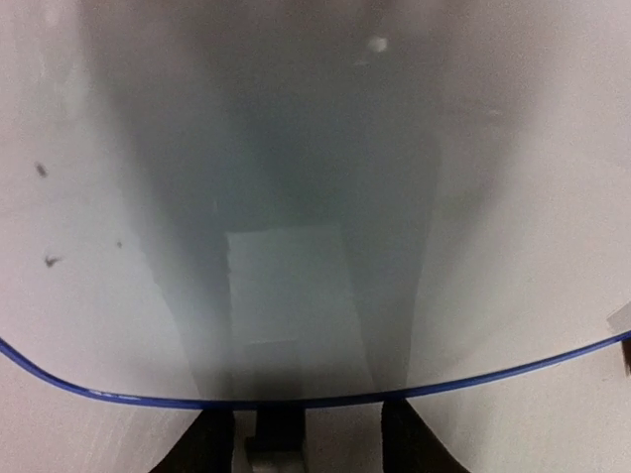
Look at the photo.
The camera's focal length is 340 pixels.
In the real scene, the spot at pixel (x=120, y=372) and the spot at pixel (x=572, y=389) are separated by 168mm, point to point.
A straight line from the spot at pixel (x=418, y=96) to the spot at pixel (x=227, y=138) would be 55mm long.
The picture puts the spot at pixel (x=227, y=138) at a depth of 88mm.
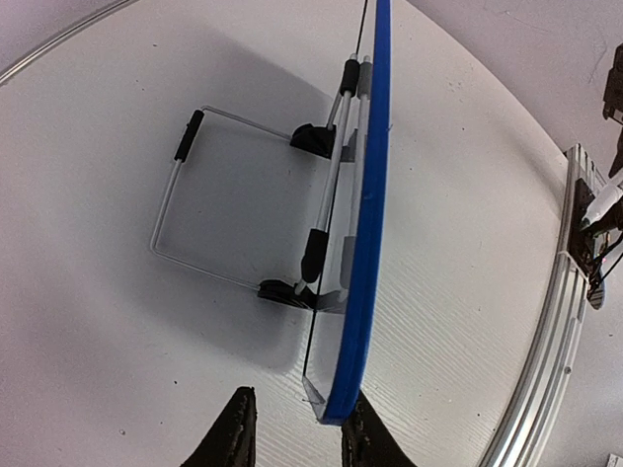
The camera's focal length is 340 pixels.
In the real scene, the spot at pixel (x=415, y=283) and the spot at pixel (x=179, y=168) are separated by 257mm, point to point.
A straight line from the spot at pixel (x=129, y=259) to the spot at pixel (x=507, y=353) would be 423mm long.
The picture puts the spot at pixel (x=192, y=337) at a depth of 250mm.
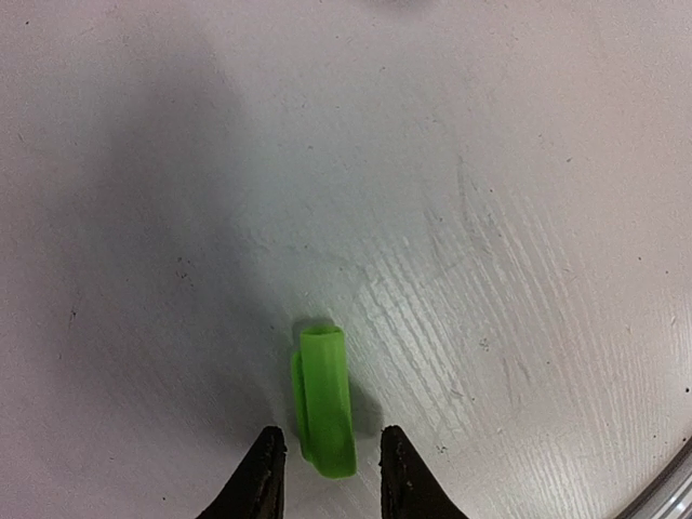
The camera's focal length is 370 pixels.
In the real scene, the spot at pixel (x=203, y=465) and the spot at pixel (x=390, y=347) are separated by 67mm, point to point.
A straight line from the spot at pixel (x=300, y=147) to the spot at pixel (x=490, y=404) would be 95mm long.
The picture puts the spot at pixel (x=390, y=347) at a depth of 98mm.
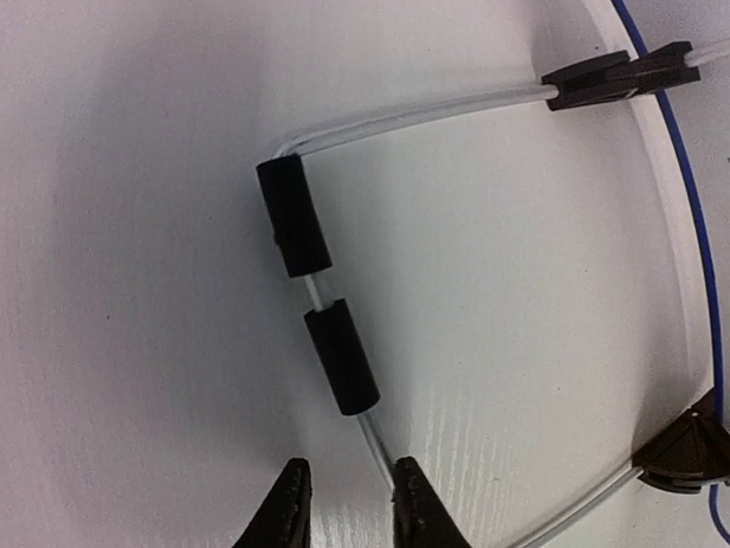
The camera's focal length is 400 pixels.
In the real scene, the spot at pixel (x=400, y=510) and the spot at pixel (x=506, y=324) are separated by 61mm, point to point.
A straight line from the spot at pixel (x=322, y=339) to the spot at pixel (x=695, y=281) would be 179mm long.
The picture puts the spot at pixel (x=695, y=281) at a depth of 149mm.
